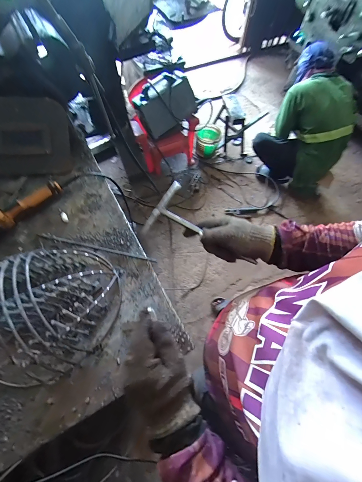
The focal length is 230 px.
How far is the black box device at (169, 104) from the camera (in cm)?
143.2
